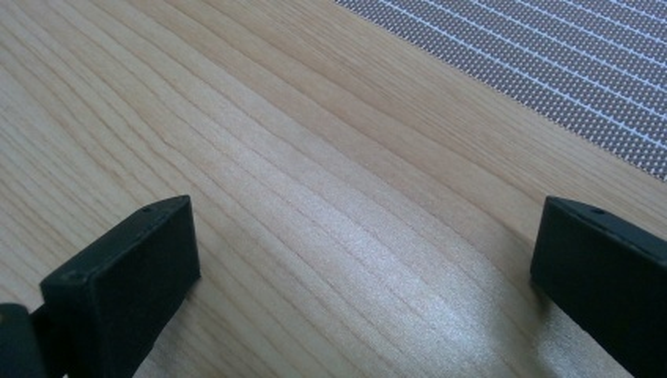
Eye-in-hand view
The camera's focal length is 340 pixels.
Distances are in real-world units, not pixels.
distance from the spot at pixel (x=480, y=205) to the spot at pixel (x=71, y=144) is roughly 0.135 m
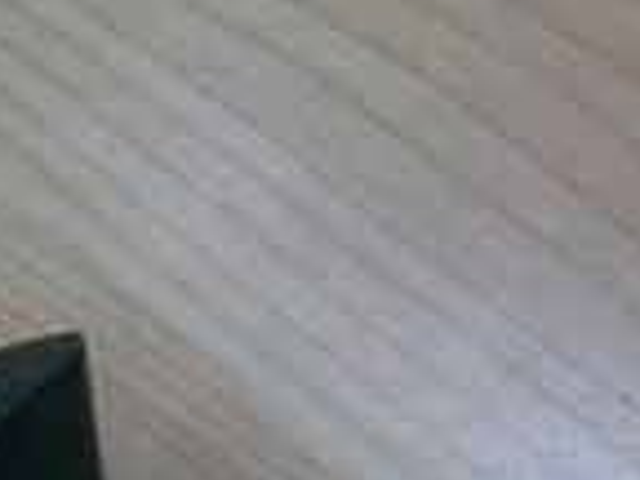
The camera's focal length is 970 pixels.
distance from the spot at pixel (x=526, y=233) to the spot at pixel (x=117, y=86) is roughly 0.056 m
